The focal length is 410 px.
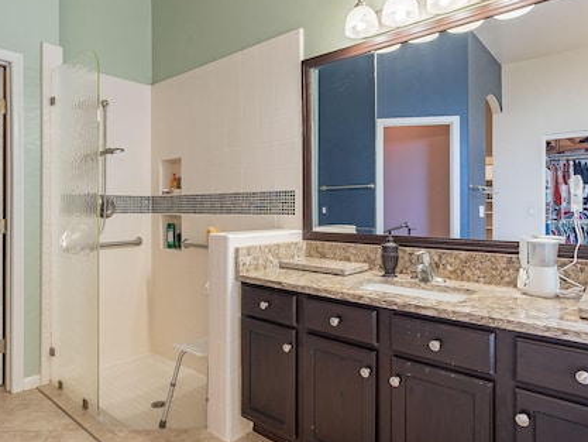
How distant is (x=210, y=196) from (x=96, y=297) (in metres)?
1.03

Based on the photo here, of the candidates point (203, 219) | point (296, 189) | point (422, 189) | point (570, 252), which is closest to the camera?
point (570, 252)

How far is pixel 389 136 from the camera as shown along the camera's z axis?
210cm

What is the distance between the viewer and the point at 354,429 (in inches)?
65.0

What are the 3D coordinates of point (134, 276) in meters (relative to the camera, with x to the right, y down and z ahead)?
(-1.30, 0.44, 3.24)

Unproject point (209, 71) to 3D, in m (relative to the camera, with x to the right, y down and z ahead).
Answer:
(-0.61, -1.07, 2.83)

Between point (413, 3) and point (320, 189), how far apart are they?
102 centimetres

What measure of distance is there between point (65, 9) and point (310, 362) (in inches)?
117

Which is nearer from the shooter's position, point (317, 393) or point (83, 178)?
point (317, 393)

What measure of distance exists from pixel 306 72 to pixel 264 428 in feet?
6.22

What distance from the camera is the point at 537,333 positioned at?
1.23m

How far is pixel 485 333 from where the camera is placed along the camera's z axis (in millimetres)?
1327

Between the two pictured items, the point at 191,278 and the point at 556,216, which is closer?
the point at 556,216

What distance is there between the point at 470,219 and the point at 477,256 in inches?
6.3

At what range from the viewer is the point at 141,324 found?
3.29m

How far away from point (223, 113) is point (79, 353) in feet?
5.76

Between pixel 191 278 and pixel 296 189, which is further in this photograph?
pixel 191 278

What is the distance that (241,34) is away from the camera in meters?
2.66

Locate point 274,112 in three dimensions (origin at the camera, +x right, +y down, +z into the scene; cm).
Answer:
(-13, -67, 247)

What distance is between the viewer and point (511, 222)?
1.74m

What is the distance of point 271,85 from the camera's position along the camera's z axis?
2472mm

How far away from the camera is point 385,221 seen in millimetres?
2106

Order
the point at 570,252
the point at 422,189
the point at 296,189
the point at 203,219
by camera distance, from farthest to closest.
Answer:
the point at 203,219 > the point at 296,189 > the point at 422,189 > the point at 570,252
